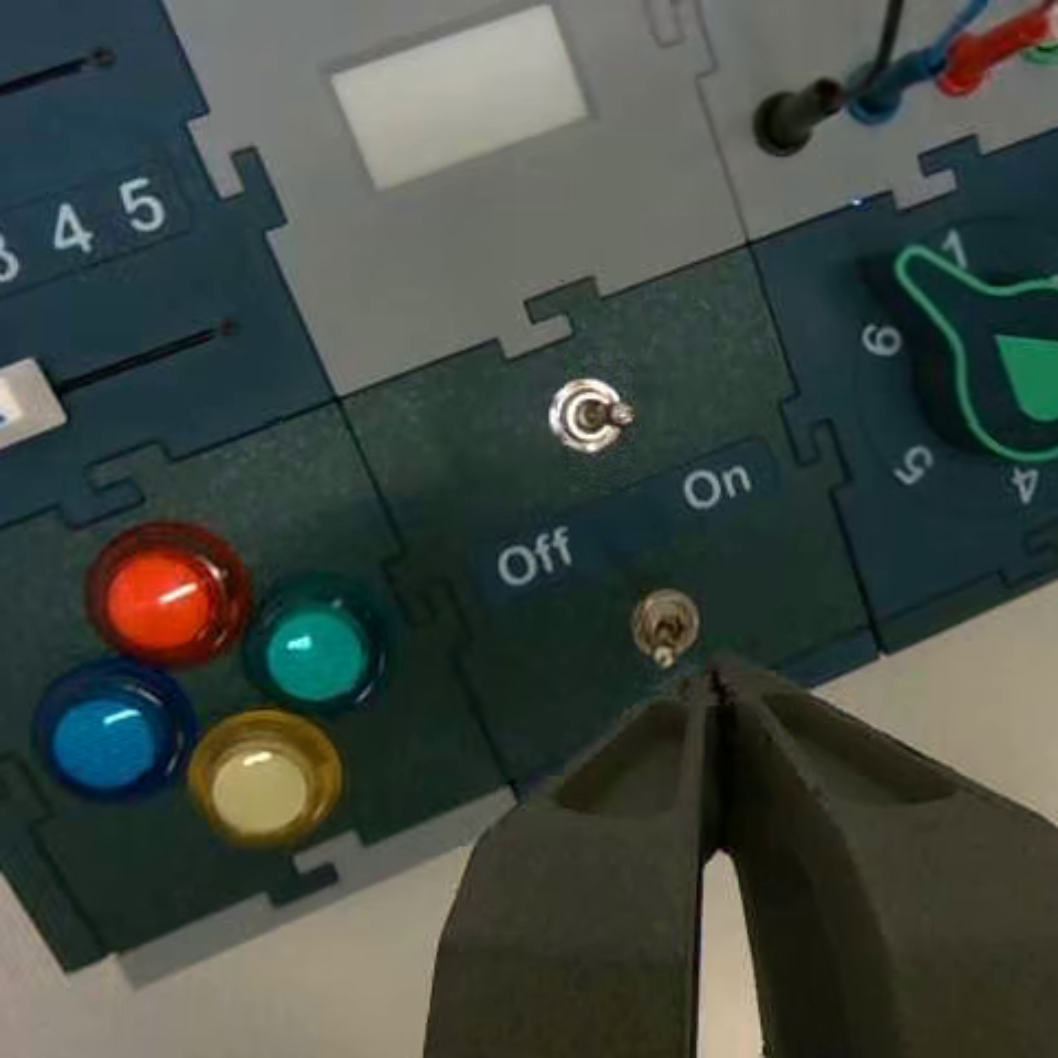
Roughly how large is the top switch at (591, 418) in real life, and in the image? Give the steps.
Real span ~ 1.8 cm
Opposite edges: (561, 388), (616, 443)
Span in pixels = sqrt((616 - 561)**2 + (443 - 388)**2) = 78 px
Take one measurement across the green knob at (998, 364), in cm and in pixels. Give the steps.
Real span ~ 3.8 cm
Opposite edges: (980, 447), (1017, 281)
Span in pixels = sqrt((1017 - 980)**2 + (447 - 281)**2) = 170 px
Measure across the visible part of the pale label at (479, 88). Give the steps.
Real span ~ 4.9 cm
Opposite edges: (354, 134), (569, 57)
Span in pixels = sqrt((569 - 354)**2 + (134 - 57)**2) = 228 px
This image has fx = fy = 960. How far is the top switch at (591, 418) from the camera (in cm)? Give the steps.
Depth = focal length * real span / span in pixels = 960 * 1.8 / 78 = 22.2 cm
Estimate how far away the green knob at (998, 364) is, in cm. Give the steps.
Depth = focal length * real span / span in pixels = 960 * 3.8 / 170 = 21.5 cm
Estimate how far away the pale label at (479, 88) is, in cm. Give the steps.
Depth = focal length * real span / span in pixels = 960 * 4.9 / 228 = 20.6 cm
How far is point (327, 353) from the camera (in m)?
0.206
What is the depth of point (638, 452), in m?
0.225
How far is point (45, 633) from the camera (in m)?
0.204
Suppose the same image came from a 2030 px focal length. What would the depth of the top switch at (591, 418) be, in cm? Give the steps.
Depth = focal length * real span / span in pixels = 2030 * 1.8 / 78 = 46.8 cm
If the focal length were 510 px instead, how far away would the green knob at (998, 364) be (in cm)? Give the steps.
Depth = focal length * real span / span in pixels = 510 * 3.8 / 170 = 11.4 cm
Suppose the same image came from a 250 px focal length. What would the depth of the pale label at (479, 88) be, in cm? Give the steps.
Depth = focal length * real span / span in pixels = 250 * 4.9 / 228 = 5.4 cm
